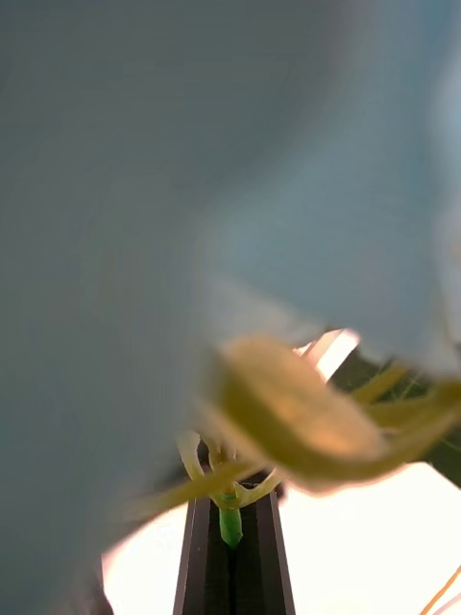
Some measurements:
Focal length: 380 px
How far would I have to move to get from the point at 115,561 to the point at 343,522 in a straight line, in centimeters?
41.8 centimeters
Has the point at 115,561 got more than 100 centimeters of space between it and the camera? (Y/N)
N
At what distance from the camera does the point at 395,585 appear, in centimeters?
32.5 centimeters
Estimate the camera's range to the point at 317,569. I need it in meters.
0.378 meters
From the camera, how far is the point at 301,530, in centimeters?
41.5 centimeters
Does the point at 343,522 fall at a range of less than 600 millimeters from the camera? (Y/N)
Y
